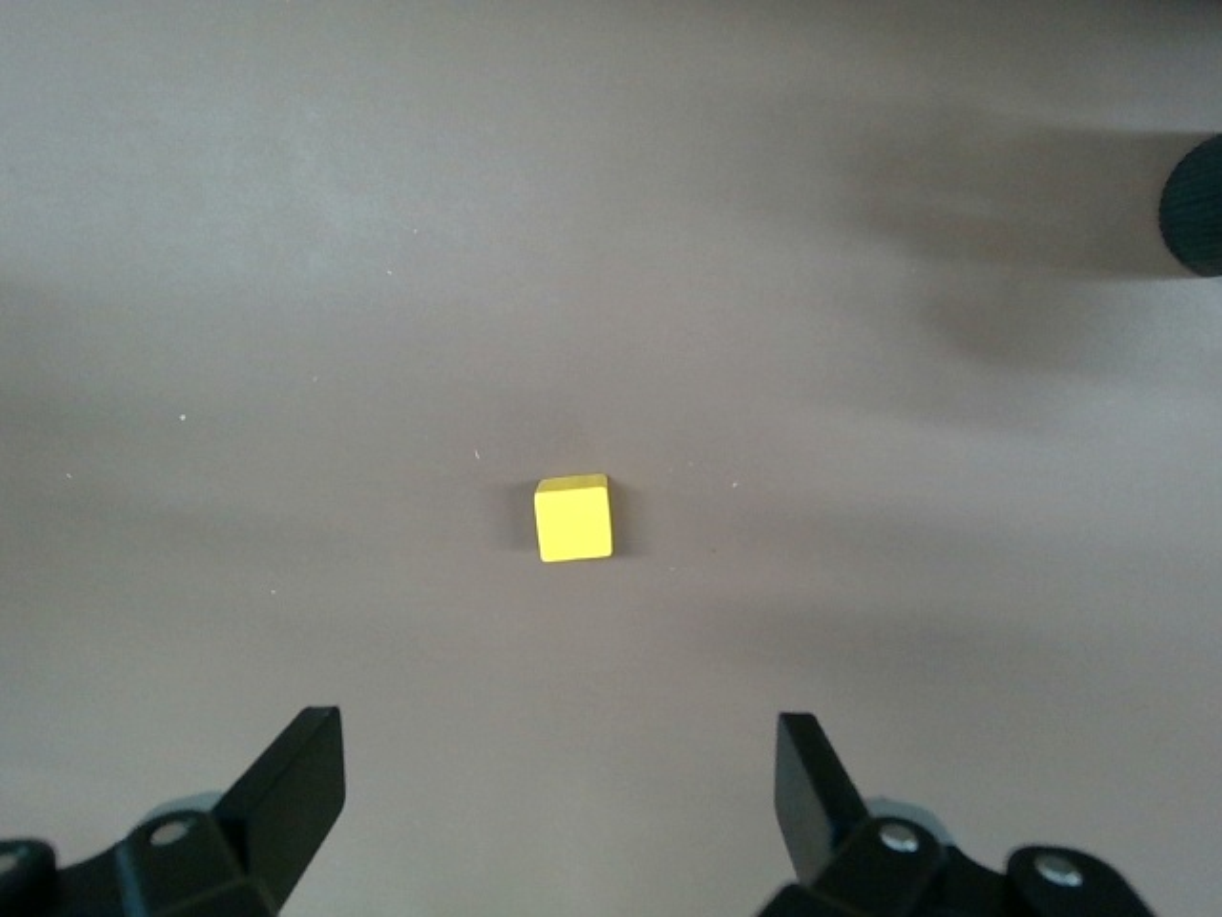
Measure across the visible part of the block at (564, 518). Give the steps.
Physical span ~ 5.2 cm
Edge pixels: (535, 521), (612, 515)
Span in pixels = sqrt((612 - 535)**2 + (521 - 515)**2) = 77 px
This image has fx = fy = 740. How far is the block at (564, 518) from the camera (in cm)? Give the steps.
Distance = focal length * physical span / span in pixels = 740 * 5.2 / 77 = 50.0 cm
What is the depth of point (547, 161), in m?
0.51
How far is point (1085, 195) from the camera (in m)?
0.50
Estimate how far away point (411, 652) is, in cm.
58.2
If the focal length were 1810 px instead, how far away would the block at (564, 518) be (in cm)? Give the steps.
Distance = focal length * physical span / span in pixels = 1810 * 5.2 / 77 = 122.2 cm
